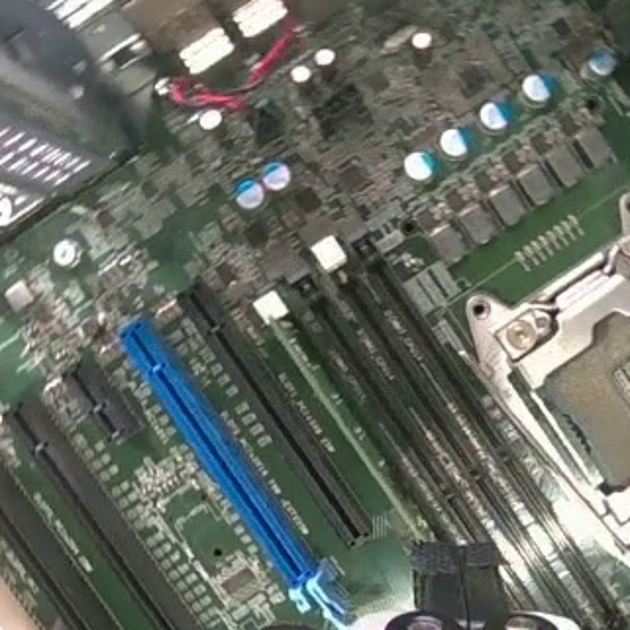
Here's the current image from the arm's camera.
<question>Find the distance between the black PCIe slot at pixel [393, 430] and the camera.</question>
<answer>23.3 cm</answer>
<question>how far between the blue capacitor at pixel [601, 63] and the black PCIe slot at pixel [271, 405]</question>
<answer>13.8 cm</answer>
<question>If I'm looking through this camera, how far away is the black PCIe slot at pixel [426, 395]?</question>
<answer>22.9 cm</answer>
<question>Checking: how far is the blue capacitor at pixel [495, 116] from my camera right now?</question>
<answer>22.4 cm</answer>
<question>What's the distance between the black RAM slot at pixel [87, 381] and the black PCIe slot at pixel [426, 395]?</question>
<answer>9.8 cm</answer>
